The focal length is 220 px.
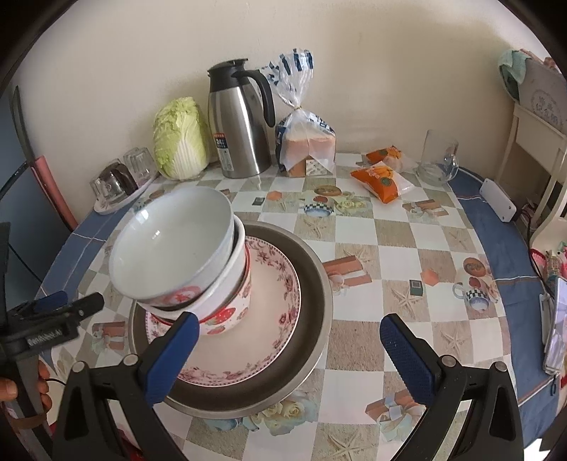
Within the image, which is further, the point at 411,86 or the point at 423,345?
the point at 411,86

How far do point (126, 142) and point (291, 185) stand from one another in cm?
67.2

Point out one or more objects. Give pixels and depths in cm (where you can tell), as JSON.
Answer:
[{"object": "bread bag", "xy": [305, 138], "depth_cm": 37.4}, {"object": "white power strip", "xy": [496, 199]}, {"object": "pink floral plate", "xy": [262, 319], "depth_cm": 22.3}, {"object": "glass mug", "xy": [436, 156]}, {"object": "wide steel dish", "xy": [312, 319], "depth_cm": 18.9}]

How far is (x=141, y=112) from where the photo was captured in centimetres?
48.6

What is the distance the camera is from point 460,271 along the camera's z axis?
261 mm

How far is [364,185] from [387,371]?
339 mm

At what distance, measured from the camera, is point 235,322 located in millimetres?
198

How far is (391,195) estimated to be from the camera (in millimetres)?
360

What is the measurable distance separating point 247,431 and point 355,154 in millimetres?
598

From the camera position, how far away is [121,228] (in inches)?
16.31

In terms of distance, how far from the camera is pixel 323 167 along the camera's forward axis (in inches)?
16.96

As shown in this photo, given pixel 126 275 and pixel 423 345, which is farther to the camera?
pixel 126 275

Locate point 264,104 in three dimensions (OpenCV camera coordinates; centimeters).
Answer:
(-4.5, -28.1, 35.2)

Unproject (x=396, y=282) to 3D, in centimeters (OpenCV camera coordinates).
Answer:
(14.7, 4.5, 26.7)

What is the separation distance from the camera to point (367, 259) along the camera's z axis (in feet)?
0.980

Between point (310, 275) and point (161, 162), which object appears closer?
point (310, 275)

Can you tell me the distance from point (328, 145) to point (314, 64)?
229 mm

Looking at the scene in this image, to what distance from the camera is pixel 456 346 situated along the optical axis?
192 millimetres
